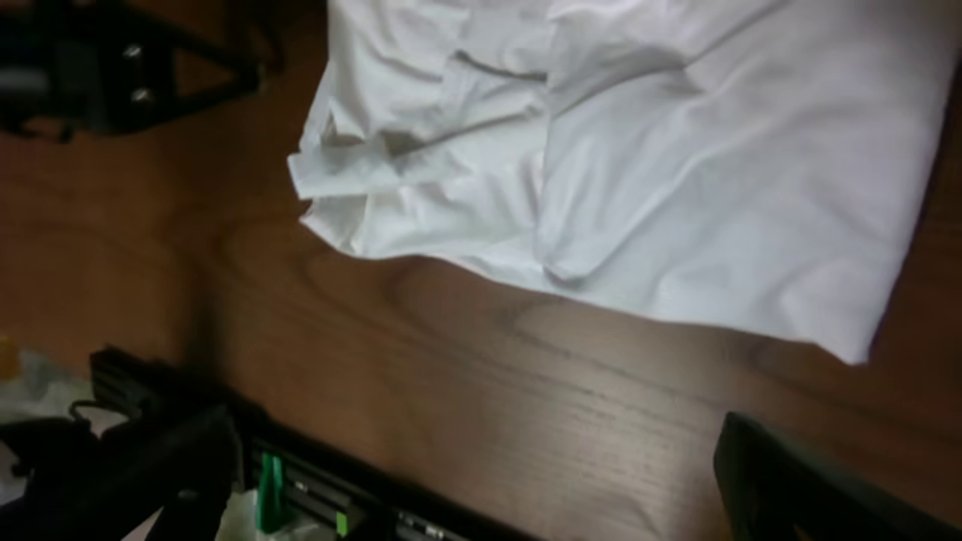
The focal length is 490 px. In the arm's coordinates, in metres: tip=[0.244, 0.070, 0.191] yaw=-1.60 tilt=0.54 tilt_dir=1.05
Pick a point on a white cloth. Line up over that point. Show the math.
White cloth: at (653, 157)
Going straight down, the gripper lands at: (648, 273)
Offset right in the picture ≈ 0.000 m
Offset up in the picture ≈ 0.062 m
Picture right, in the arm's axes = (cos(yaw), sin(yaw)) = (cos(-1.60), sin(-1.60)) = (-0.029, -1.000)
Picture up, in the arm's axes = (-sin(yaw), cos(yaw)) = (1.000, -0.029)
Move = offset right × picture right + offset up × picture up = 0.000 × (-0.029, -1.000) + 0.062 × (1.000, -0.029) = (0.062, -0.002) m
Goal = tip + move = (0.244, 0.070) + (0.062, -0.002) = (0.306, 0.068) m
Distance to move = √(0.062² + (-0.002)²) = 0.062 m
Already lined up (within 0.02 m)? 0.062 ≥ 0.02, so no
